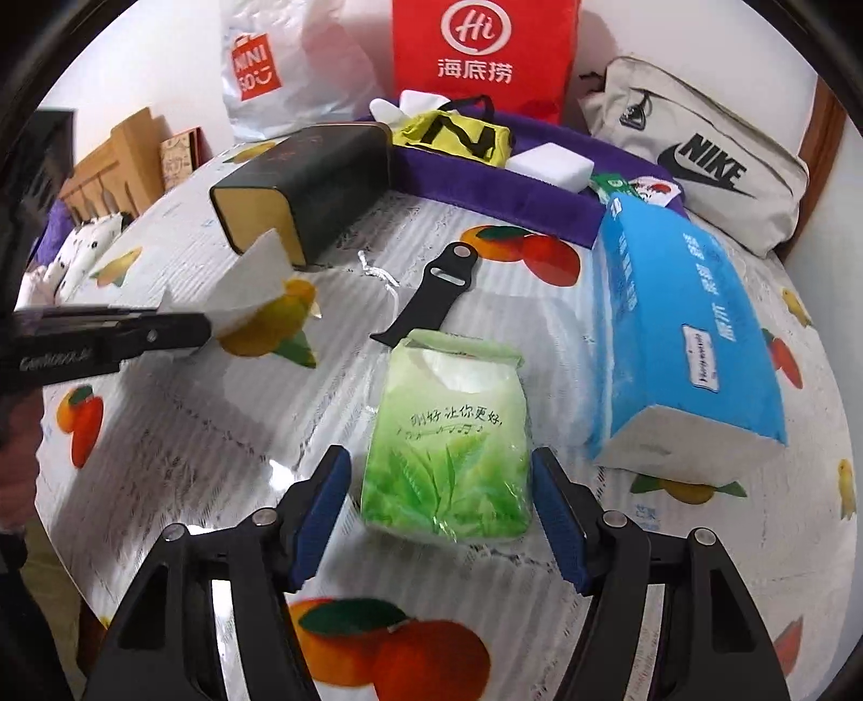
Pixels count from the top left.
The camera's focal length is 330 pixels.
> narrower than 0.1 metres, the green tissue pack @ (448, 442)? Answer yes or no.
yes
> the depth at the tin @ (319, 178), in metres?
approx. 0.163 metres
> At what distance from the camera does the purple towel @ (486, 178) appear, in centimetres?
approx. 21.1 centimetres
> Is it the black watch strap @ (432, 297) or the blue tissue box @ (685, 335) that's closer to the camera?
the blue tissue box
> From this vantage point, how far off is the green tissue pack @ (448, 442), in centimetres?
approx. 10.8 centimetres
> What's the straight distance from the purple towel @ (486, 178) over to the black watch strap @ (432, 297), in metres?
approx. 0.110 metres
